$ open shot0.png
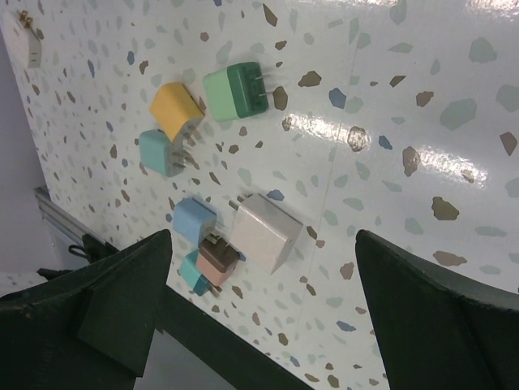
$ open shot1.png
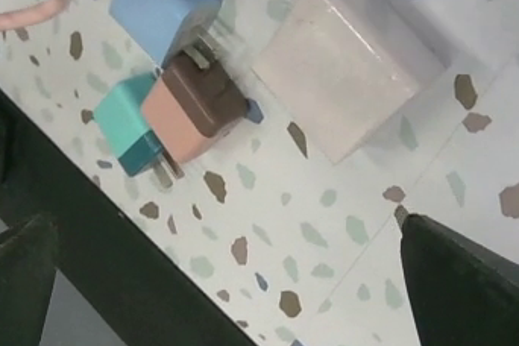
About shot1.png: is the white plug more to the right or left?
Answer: Right.
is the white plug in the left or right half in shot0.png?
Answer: Left.
